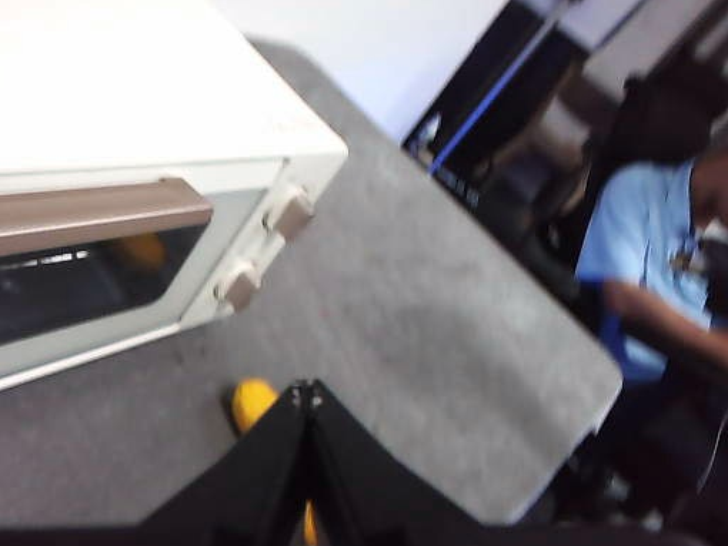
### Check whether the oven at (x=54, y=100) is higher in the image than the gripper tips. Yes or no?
Yes.

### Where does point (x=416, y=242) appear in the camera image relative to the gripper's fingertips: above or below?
Point (x=416, y=242) appears above the gripper's fingertips in the camera image.

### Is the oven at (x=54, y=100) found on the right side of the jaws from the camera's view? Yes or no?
no

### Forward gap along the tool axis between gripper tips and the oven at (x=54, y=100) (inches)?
Close to 7.6 in.

